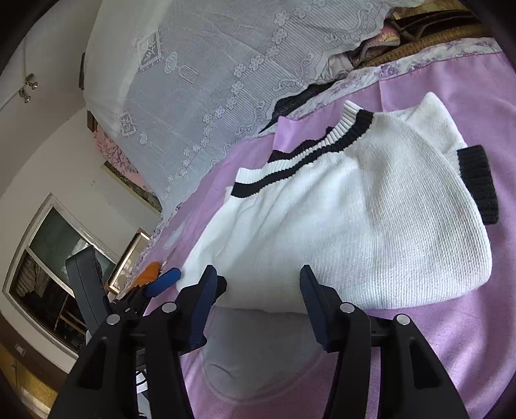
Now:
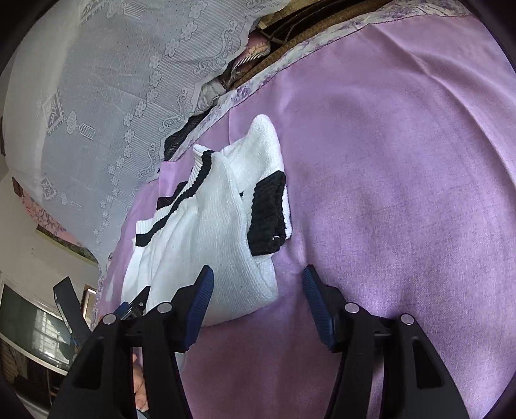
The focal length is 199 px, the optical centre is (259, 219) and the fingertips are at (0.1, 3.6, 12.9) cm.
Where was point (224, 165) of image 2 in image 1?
[407, 125]
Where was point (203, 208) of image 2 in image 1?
[389, 160]
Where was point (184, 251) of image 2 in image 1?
[350, 205]
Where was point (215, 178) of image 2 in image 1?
[397, 134]
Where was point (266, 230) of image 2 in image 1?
[493, 198]
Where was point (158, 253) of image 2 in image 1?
[283, 204]
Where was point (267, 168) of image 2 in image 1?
[454, 143]
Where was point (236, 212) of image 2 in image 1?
[448, 171]
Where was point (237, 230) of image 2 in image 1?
[459, 191]
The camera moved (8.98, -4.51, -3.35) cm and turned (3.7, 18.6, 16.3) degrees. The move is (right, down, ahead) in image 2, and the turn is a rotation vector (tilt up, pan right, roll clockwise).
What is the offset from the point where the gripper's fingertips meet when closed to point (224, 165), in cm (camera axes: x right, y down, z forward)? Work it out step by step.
Same point in image 1: (407, 125)
Lens distortion: too large to triangulate
Depth by eye: about 19.2 cm
Right of the camera: about -3.4 cm
Down from the camera: about -5.4 cm
From the fingertips = (right, down, depth) - fingertips = (-3.4, -5.4, 19.2) - (0.1, 3.6, 12.9) = (-3.5, -9.0, 6.3) cm
Between the fingers? no
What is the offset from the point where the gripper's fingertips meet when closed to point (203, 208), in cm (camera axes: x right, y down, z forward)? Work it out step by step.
Same point in image 1: (389, 160)
Lens distortion: too large to triangulate
Depth by eye: about 18.2 cm
Right of the camera = (x - centre x) * depth / focal length = (203 - 259) * 18.2 / 199 = -5.1 cm
Down from the camera = (y - centre y) * depth / focal length = (208 - 219) * 18.2 / 199 = -1.0 cm
From the fingertips = (right, down, depth) - fingertips = (-5.1, -1.0, 18.2) - (0.1, 3.6, 12.9) = (-5.2, -4.6, 5.3) cm
Between the fingers? no
